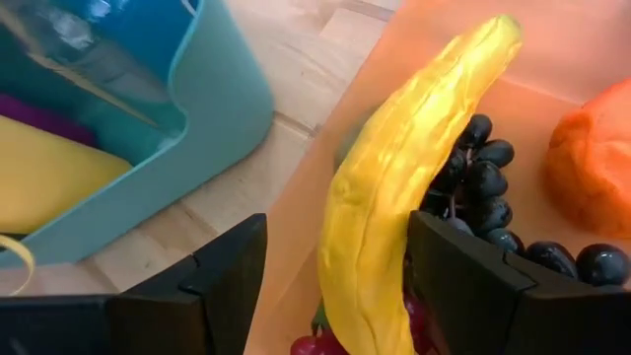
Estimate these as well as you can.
In the actual world, pixel (297, 208) is how far from pixel (103, 27), in cm?
Approximately 14.9 centimetres.

In the actual world, pixel (387, 187) is how far from pixel (360, 261), in cm?
Approximately 2.7 centimetres.

In the actual world, pixel (19, 111) is how far from pixel (262, 38), in cm?
Approximately 19.9 centimetres.

Along the viewing direction, how far away is pixel (262, 38), in cm?
I'd say 28.7 centimetres.

What's the depth to pixel (387, 187), in cm?
Pixel (387, 187) sits about 11.2 centimetres away.

